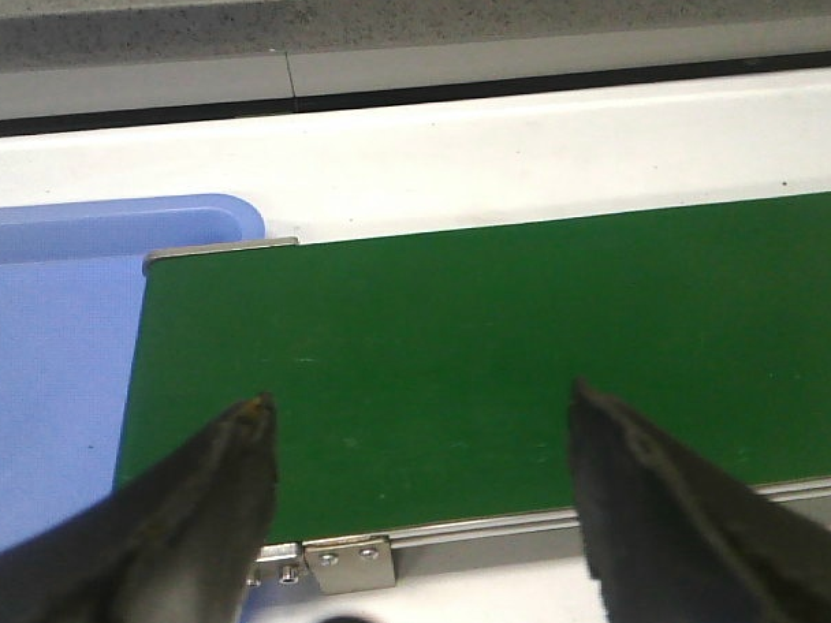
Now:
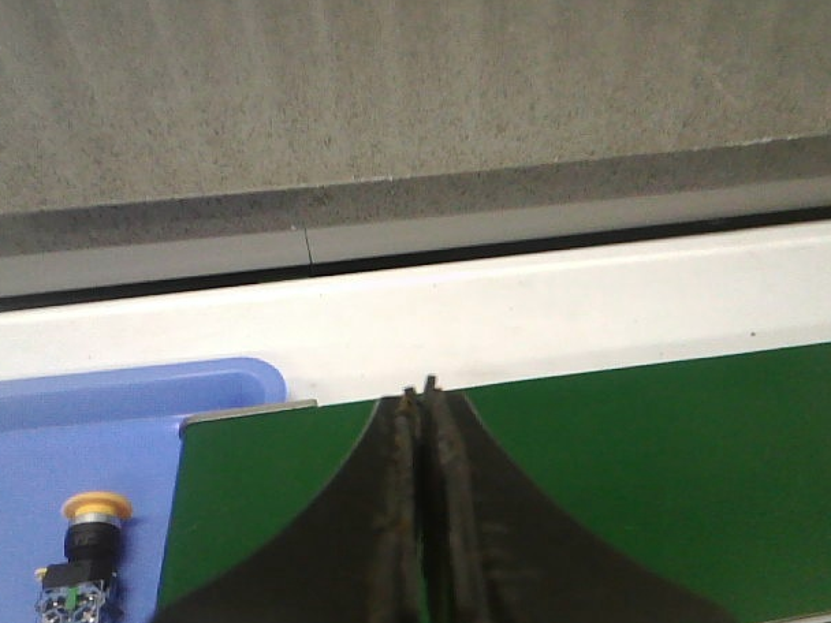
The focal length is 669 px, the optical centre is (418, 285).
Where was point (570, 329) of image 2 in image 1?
[582, 176]
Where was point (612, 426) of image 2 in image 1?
[629, 273]
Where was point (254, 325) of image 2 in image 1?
[231, 164]
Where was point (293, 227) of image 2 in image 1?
[272, 50]
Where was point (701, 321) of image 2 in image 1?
[729, 170]
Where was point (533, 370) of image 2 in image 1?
[539, 219]
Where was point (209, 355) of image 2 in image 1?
[181, 194]
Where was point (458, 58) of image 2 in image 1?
out of view
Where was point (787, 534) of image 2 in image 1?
[818, 389]
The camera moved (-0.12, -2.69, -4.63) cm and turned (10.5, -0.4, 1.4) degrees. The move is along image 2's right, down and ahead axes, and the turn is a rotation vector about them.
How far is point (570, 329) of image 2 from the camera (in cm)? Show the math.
In image 1: (582, 176)
Lens distortion: small
Without the rotation = (582, 176) rotated by (-10.5, 0.4, -1.4) degrees = (584, 295)
Disparity in y = 295 - 329 = -34 px
Pixels from centre = 295 - 285 = 10 px
Depth = (focal length * move down - pixels from centre * move ahead) / disparity = (669 * (-2.69) - 10 * (-4.63)) / (-34) = (-1799.61 - (-46.3)) / (-34) = -1753.31 / (-34) = 51.6 cm
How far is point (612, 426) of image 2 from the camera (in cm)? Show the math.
In image 1: (629, 273)
Lens distortion: small
Without the rotation = (629, 273) rotated by (-10.5, 0.4, -1.4) degrees = (638, 391)
Disparity in y = 391 - 426 = -35 px
Pixels from centre = 391 - 285 = 106 px
Depth = (focal length * move down - pixels from centre * move ahead) / disparity = (669 * (-2.69) - 106 * (-4.63)) / (-35) = (-1799.61 - (-490.78)) / (-35) = -1308.83 / (-35) = 37.4 cm
